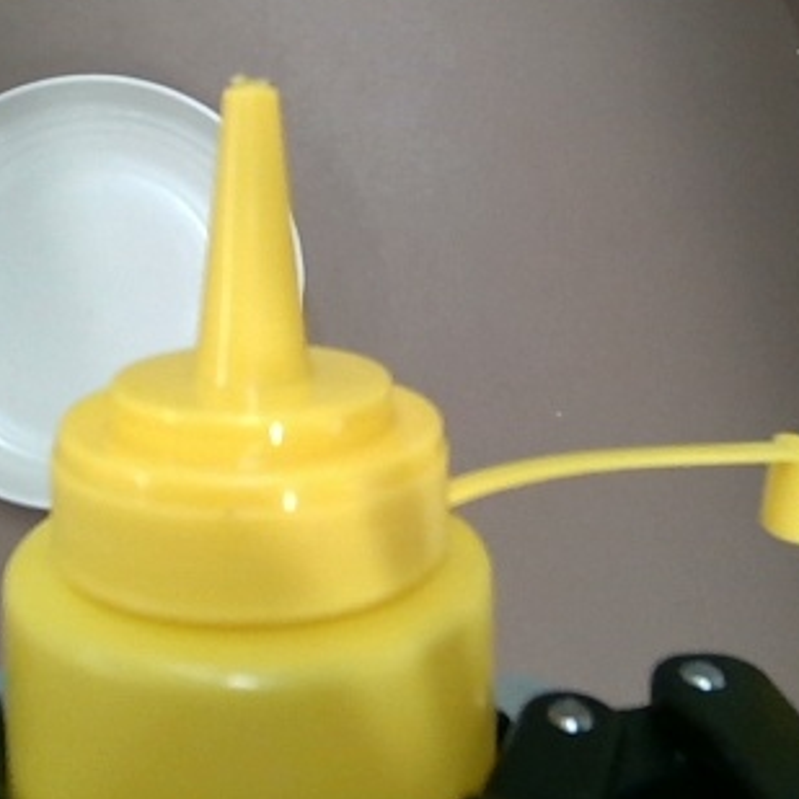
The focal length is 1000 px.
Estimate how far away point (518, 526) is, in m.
0.459
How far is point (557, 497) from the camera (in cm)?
46.1
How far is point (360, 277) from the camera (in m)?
0.477
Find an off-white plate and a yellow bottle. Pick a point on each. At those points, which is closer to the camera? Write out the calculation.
Off-white plate: pixel (40, 249), depth ~ 47.1 cm
Yellow bottle: pixel (246, 601), depth ~ 8.7 cm
Depths: 8.7 < 47.1
Closer to the camera: yellow bottle
